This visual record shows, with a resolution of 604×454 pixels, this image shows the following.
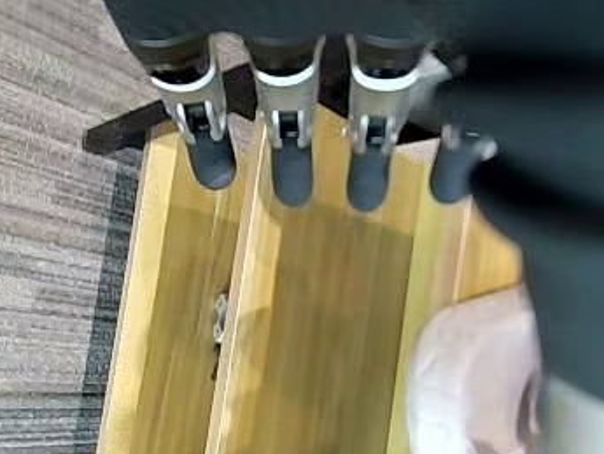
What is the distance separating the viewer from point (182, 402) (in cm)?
55.9

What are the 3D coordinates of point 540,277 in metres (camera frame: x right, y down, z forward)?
(0.027, 0.006, 0.059)

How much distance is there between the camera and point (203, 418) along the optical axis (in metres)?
0.569

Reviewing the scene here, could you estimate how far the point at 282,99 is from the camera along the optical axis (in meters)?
0.148

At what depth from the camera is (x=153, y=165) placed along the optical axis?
0.570 m

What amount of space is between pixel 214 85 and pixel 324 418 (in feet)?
1.177

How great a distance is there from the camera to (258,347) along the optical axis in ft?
1.353

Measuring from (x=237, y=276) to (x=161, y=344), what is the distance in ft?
0.606

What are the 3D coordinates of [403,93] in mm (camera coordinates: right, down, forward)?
(24, -31, 132)

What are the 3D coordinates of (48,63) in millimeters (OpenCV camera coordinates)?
(-247, -158, 600)

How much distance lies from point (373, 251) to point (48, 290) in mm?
339

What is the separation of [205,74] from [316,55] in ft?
0.090

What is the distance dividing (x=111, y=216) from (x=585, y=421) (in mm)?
619

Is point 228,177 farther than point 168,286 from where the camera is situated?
No

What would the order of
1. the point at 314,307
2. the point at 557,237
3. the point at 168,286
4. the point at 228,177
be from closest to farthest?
the point at 557,237 < the point at 228,177 < the point at 314,307 < the point at 168,286

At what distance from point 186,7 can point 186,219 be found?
504 mm

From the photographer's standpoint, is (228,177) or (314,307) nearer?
(228,177)

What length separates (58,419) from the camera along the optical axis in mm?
590

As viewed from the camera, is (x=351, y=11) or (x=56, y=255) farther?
(x=56, y=255)

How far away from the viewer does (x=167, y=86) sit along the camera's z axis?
0.141m

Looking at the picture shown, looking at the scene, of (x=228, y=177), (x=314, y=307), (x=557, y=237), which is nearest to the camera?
(x=557, y=237)

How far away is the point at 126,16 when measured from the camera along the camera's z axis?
0.088 metres

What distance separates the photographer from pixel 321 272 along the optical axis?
45.0cm
